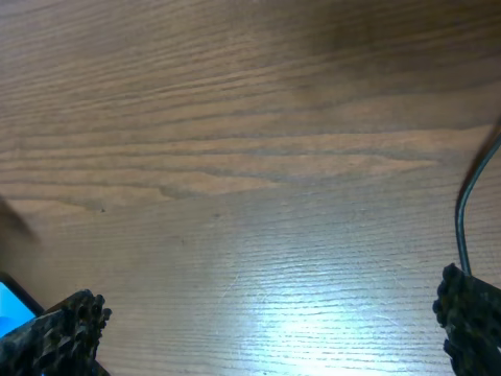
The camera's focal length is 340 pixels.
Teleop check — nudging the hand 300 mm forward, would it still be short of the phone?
nope

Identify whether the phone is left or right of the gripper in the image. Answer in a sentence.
For alignment with the phone, the direction of travel is left.

